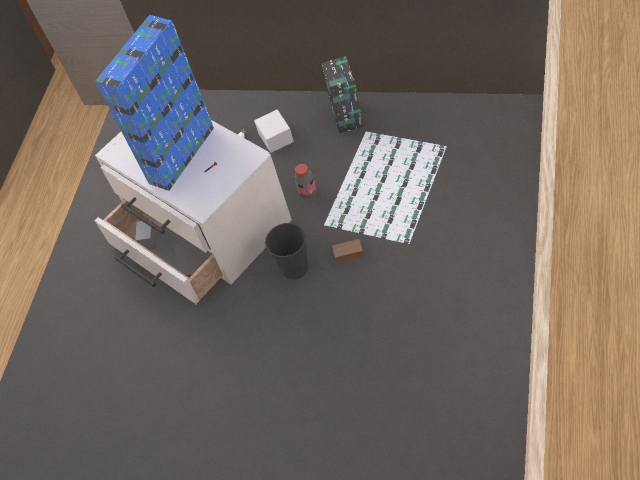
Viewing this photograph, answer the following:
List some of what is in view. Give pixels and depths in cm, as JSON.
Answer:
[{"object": "bottle", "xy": [304, 181], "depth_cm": 209.0}]

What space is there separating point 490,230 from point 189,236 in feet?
2.208

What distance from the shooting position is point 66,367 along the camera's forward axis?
1.983 metres

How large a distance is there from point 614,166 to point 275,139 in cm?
129.5

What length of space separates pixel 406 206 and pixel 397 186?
0.211 ft

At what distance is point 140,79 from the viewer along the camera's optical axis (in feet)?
5.573

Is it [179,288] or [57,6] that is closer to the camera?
[179,288]

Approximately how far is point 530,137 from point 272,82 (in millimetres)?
861

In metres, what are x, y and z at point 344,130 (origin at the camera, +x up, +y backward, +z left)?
(0.276, -2.237, -0.062)

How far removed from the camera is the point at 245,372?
1902 millimetres

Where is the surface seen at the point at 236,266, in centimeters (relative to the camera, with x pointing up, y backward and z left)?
(-6.0, -201.8, 19.0)

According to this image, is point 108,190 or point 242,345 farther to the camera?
point 108,190

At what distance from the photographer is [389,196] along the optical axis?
2.104 meters

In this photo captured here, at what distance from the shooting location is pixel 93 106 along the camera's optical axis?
349.3cm

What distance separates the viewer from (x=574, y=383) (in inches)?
99.46

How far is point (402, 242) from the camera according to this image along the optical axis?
2.025 metres

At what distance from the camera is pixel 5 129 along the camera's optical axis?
332.5 centimetres

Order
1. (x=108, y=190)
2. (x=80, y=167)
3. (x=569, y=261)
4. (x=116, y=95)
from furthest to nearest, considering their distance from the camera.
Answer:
1. (x=80, y=167)
2. (x=569, y=261)
3. (x=108, y=190)
4. (x=116, y=95)
